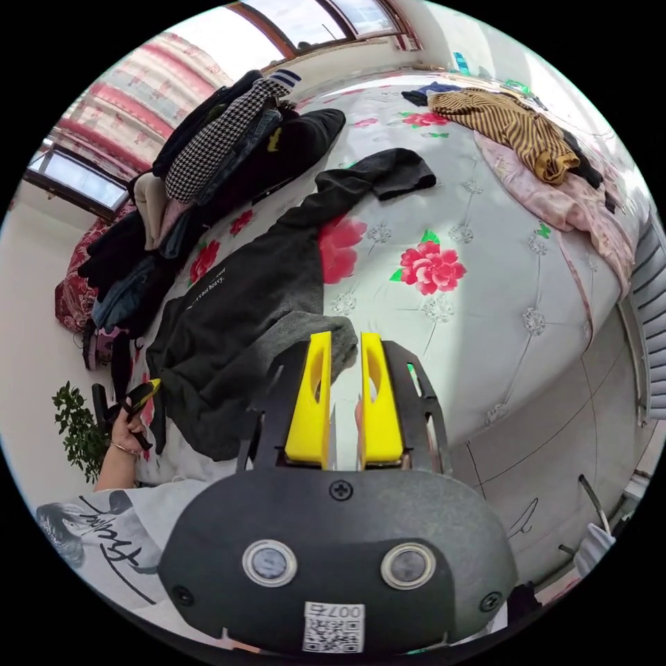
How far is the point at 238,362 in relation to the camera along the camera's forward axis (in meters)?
0.311

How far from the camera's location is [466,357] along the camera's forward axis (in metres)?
0.187

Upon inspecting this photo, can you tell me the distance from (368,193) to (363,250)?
0.133 meters

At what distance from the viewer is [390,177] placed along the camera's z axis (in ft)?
0.876

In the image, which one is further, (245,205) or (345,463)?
(245,205)

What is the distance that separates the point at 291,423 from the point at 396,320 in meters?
0.194

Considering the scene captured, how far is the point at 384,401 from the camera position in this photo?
0.075 meters

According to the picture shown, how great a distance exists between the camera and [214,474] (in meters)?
0.292

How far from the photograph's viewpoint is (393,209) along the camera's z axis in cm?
26.4

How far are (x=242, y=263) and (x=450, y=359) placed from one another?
0.400 meters

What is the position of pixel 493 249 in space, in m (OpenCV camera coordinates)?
(0.218, -0.120, 0.193)

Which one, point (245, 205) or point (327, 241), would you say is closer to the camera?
point (327, 241)

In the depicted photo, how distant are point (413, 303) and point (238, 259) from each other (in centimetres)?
36.2

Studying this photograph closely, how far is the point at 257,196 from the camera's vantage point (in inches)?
17.57

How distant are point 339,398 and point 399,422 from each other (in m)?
0.172

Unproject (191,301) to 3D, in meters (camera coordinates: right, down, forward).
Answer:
(-0.371, -0.096, 0.428)

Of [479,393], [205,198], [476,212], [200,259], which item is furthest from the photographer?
[200,259]

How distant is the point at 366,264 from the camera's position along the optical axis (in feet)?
0.859

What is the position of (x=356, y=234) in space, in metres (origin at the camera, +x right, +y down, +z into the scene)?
(0.037, -0.164, 0.280)

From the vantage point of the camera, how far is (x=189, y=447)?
34.0 centimetres

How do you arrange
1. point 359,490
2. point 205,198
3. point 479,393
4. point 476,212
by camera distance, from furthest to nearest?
point 205,198, point 476,212, point 479,393, point 359,490

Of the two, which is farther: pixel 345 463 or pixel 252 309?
pixel 252 309

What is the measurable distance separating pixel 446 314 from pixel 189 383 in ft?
1.622
